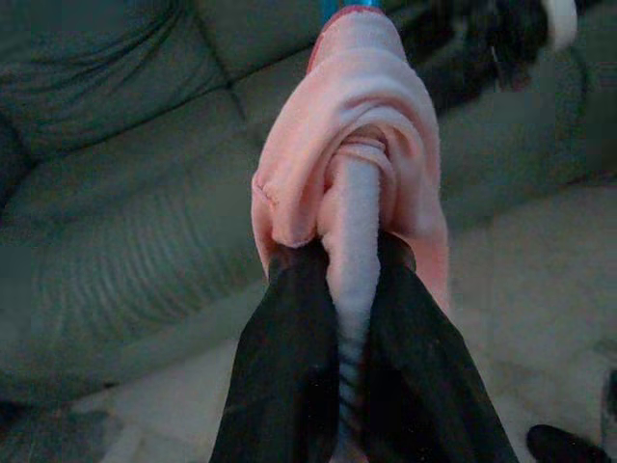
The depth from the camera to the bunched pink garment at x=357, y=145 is 0.068 metres.
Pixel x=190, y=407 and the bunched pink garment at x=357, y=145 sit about 0.938 metres from each other.
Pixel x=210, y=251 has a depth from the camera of 0.590 metres.
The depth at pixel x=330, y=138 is 0.068 metres.
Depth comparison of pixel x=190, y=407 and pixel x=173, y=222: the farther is pixel x=190, y=407.
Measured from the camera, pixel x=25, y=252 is 0.633 metres away.
